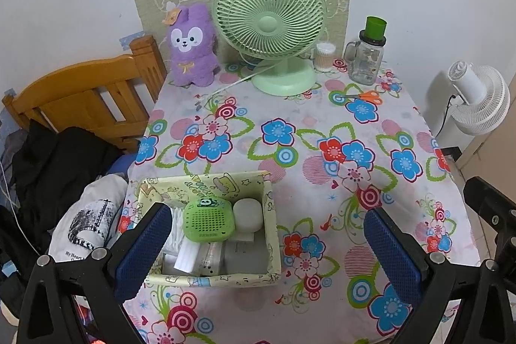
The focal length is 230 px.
the cotton-swab jar at (x=325, y=57) width (real) (inches) = 2.5
depth order the green desk fan at (x=269, y=27) vs the green lid at (x=375, y=28) - farther = green lid
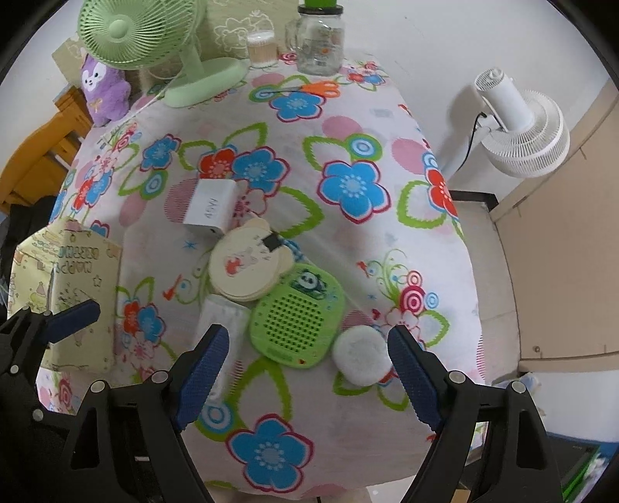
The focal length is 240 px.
the green gadget at (x=297, y=313) width (real) (inches) = 2.9
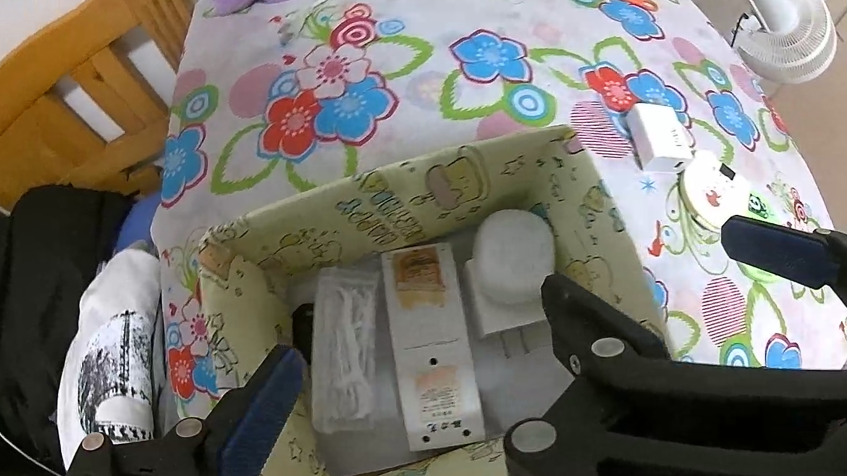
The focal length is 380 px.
the orange label at (x=420, y=274) width (real) (inches) = 1.1
